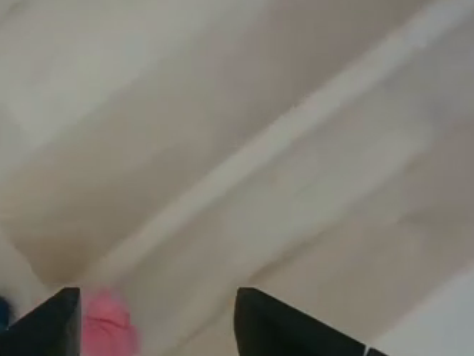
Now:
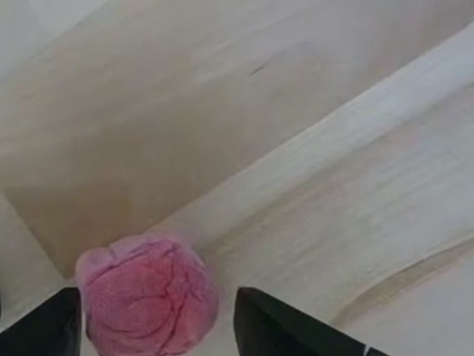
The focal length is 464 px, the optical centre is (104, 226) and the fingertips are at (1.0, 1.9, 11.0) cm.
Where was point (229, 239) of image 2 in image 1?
[153, 258]
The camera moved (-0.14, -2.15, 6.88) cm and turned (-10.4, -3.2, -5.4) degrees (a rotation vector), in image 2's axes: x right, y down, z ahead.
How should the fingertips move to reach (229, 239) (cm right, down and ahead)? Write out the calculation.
Same point in image 1: (153, 258)
Lens distortion: small
With the camera's turn undone = (153, 258) rotated by (10.4, 3.2, 5.4) degrees = (180, 179)
Parallax in y = 179 - 239 = -60 px
Pixels from centre = 179 - 226 = -47 px
Depth = (focal length * move down - pixels from centre * move ahead) / parallax = (464 * (-2.15) - (-47) * 6.88) / (-60) = (-997.6 - (-323.36)) / (-60) = -674.24 / (-60) = 11.2 cm
Right of the camera = (x - centre x) * depth / focal length = (229 - 104) * 11.2 / 464 = 3.0 cm
Down from the camera = (y - centre y) * depth / focal length = (239 - 226) * 11.2 / 464 = 0.3 cm
Offset = (right, down, depth) - fingertips = (3.0, 0.3, 11.2) - (1.0, 1.9, 11.0) = (2.0, -1.6, 0.2) cm
Between the fingers? maybe
